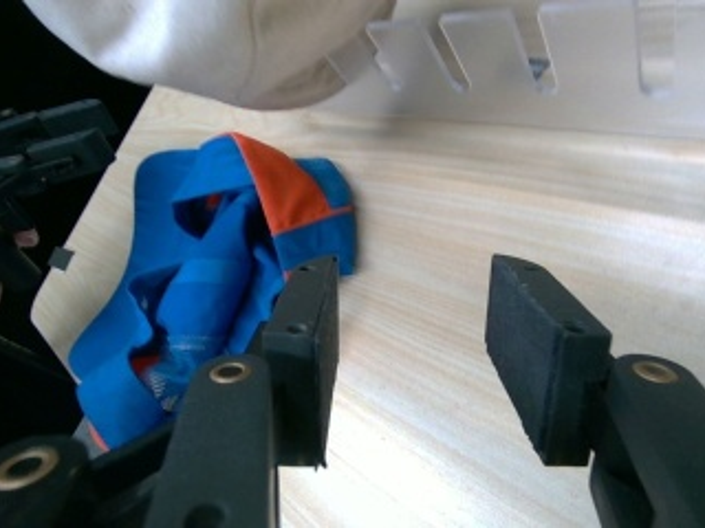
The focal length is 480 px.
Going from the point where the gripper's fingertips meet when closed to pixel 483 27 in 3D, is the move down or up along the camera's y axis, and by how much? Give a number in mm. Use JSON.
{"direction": "up", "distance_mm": 89}

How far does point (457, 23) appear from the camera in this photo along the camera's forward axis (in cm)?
16.8

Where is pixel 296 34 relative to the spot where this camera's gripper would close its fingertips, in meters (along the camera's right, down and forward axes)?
(-0.033, -0.084, 0.050)

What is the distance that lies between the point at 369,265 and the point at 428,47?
0.104 m

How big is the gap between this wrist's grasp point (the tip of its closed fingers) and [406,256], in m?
0.119

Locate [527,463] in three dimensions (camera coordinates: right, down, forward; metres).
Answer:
(0.061, 0.070, 0.164)

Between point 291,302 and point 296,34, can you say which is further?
point 296,34

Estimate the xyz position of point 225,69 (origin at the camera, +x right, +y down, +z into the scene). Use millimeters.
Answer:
(-41, -63, 155)

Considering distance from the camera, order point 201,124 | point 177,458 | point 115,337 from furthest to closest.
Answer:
1. point 201,124
2. point 115,337
3. point 177,458

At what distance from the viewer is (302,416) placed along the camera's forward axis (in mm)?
76

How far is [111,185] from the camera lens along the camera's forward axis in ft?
1.598

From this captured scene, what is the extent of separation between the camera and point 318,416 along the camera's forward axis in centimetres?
7.6

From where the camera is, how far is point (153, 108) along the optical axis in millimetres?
498

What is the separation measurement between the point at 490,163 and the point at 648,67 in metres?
0.080

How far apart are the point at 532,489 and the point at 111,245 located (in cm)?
40.2

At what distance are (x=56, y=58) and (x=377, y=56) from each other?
1.070m

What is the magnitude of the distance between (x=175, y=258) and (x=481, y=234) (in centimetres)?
22.1

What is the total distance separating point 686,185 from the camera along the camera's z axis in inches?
6.49

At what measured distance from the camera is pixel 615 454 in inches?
2.57

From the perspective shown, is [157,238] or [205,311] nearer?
[205,311]

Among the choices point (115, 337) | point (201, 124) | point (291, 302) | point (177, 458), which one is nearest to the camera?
point (177, 458)

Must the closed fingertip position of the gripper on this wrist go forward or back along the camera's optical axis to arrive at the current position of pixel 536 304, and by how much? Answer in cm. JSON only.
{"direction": "back", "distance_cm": 3.5}

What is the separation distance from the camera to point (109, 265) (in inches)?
16.70

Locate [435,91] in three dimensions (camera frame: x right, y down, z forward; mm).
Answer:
(39, -80, 220)

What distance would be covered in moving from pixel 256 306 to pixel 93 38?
157mm

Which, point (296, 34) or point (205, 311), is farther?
point (205, 311)

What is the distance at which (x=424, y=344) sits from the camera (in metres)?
0.207
